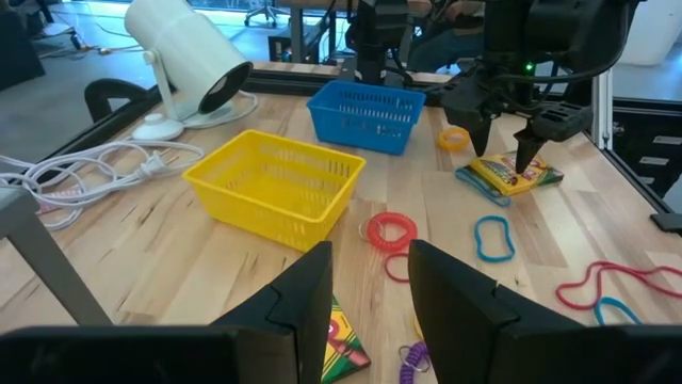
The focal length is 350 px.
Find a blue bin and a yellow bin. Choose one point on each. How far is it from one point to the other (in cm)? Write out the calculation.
Blue bin: pixel (363, 118), depth ≈ 45.9 cm
Yellow bin: pixel (273, 182), depth ≈ 41.7 cm
Offset across the image ≈ 14.1 cm
Depth offset = 45.9 − 41.7 = 4.2 cm
Straight-line distance = √(offset across the image² + depth offset²) = √(14.1² + 4.2²) = 14.7 cm
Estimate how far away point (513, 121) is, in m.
0.590
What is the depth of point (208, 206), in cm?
34.8
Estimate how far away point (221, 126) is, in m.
0.536
